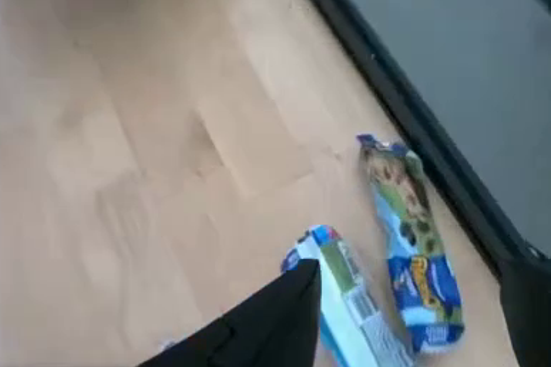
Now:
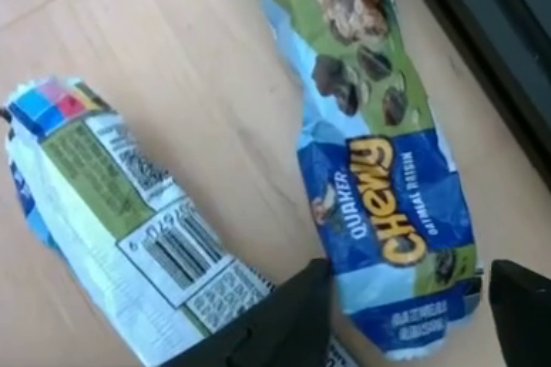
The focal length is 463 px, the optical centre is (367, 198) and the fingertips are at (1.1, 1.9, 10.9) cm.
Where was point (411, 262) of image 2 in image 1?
[434, 308]
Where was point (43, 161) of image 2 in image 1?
[319, 254]
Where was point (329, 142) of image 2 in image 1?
[402, 256]
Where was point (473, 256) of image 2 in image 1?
[460, 312]
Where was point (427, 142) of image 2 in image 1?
[442, 261]
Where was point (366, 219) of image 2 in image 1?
[416, 289]
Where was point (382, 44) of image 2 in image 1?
[426, 220]
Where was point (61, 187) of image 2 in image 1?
[325, 267]
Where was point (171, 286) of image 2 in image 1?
[358, 318]
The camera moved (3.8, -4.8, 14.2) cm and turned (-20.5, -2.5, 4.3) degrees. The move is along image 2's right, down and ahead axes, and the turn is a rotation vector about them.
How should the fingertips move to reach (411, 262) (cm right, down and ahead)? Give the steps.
Same point in image 1: (434, 308)
Lens distortion: small
Without the rotation = (434, 308) rotated by (20.5, 2.5, -4.3) degrees = (455, 134)
Shift in y = 134 - 262 = -128 px
Pixels from centre = 134 - 198 = -64 px
Depth = (focal length * move down - pixels from centre * move ahead) / shift = (463 * (-4.8) - (-64) * 14.2) / (-128) = (-2222.4 - (-908.8)) / (-128) = -1313.6 / (-128) = 10.3 cm
Right of the camera = (x - centre x) * depth / focal length = (411 - 367) * 10.3 / 463 = 1.0 cm
Down from the camera = (y - centre y) * depth / focal length = (262 - 198) * 10.3 / 463 = 1.4 cm
From the fingertips = (right, down, depth) - fingertips = (1.0, 1.4, 10.3) - (1.1, 1.9, 10.9) = (-0.1, -0.5, -0.6) cm
Between the fingers? yes
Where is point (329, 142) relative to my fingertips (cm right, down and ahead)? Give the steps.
Same point in image 1: (402, 256)
Lens distortion: small
Without the rotation = (402, 256) rotated by (20.5, 2.5, -4.3) degrees = (422, 84)
Shift in x = 422 - 329 = 93 px
Pixels from centre = 422 - 367 = 55 px
Depth = (focal length * move right - pixels from centre * move ahead) / shift = (463 * 3.8 - 55 * 14.2) / 93 = (1759.4 - 781) / 93 = 978.4 / 93 = 10.5 cm
Right of the camera = (x - centre x) * depth / focal length = (329 - 367) * 10.5 / 463 = -0.9 cm
Down from the camera = (y - centre y) * depth / focal length = (142 - 198) * 10.5 / 463 = -1.3 cm
From the fingertips = (right, down, depth) - fingertips = (-0.9, -1.3, 10.5) - (1.1, 1.9, 10.9) = (-2.0, -3.2, -0.4) cm
Between the fingers? no
